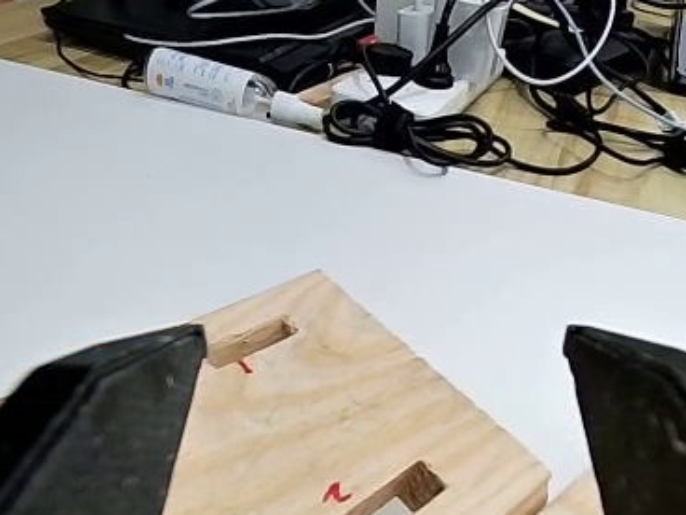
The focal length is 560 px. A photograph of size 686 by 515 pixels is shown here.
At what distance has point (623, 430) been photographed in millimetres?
75

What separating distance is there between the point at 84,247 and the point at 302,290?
0.437ft

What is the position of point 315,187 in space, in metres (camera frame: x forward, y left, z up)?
(0.378, 0.017, 0.045)

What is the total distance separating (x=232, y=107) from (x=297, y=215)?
0.15 metres

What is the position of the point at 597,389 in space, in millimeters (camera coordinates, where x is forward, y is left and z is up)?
(85, -40, -21)

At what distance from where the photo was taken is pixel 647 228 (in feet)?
1.17

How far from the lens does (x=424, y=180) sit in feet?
1.29

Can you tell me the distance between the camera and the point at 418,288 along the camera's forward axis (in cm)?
29.8

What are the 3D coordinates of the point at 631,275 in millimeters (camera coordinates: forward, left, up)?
(315, -166, -10)

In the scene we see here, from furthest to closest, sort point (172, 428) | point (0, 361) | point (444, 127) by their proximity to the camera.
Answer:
point (444, 127)
point (0, 361)
point (172, 428)

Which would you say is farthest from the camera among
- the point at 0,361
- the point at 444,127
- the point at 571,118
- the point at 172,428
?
the point at 571,118

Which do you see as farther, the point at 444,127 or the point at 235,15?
the point at 235,15

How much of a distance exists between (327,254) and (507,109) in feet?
1.01

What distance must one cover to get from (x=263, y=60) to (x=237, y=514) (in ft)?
1.41

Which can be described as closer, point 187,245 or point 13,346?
point 13,346

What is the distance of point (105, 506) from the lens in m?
0.07

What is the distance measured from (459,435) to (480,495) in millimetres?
23

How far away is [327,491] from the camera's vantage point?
177 millimetres

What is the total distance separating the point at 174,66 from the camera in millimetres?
463

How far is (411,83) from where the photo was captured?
1.611 ft

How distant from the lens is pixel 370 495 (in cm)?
17.7

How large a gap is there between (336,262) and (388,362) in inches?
3.90
